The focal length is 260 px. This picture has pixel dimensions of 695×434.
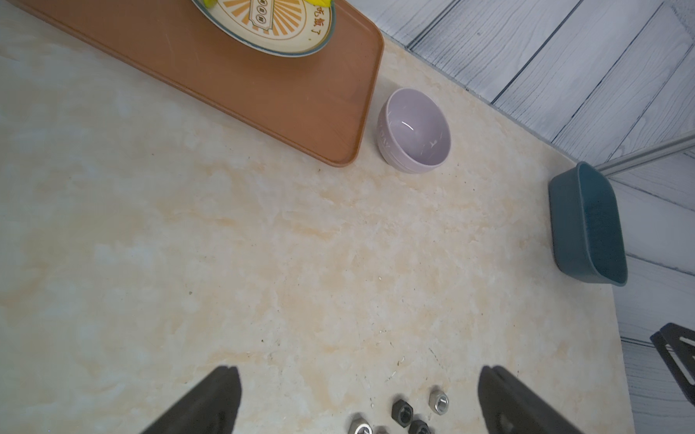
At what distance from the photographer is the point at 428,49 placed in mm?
496

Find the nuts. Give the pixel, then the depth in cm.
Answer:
(402,410), 31.6 cm

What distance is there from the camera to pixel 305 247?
318 millimetres

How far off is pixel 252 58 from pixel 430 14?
310mm

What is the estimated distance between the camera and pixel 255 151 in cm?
31.9

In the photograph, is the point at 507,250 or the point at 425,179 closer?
the point at 425,179

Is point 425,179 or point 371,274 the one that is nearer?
point 371,274

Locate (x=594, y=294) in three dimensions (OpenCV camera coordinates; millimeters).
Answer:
(571, 166, 585)

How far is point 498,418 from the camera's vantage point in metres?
0.08

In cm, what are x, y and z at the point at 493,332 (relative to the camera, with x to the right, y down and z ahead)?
(23.9, 17.8, 41.9)

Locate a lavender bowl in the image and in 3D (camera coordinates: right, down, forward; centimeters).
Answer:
(415, 134), at (10.6, -11.8, 40.6)

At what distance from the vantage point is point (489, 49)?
0.49 metres

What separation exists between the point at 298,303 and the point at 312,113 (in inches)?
9.24

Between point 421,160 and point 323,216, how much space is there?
17.1 centimetres

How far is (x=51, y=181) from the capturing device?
0.23 m

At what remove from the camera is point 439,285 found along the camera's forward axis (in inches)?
15.50

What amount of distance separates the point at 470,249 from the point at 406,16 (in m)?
0.39

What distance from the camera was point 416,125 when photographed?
401 millimetres

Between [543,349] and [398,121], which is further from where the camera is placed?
[543,349]
